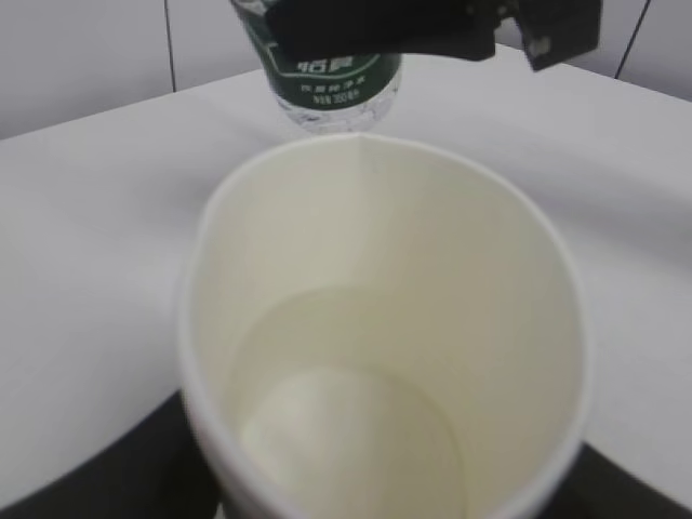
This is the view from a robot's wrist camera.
* **the surface at (624, 412) depth (from camera) (inches):** 8.1
* **the cup near (380, 323) depth (from camera) (inches):** 6.0
* **the surface at (77, 491) depth (from camera) (inches):** 2.5
* **the surface at (89, 132) depth (from camera) (inches):** 13.2
* **the surface at (630, 140) depth (from camera) (inches):** 16.9
* **the surface at (575, 258) depth (from camera) (inches):** 11.3
* **real distance the cup near (380, 323) to the surface at (77, 491) (inches):** 3.9
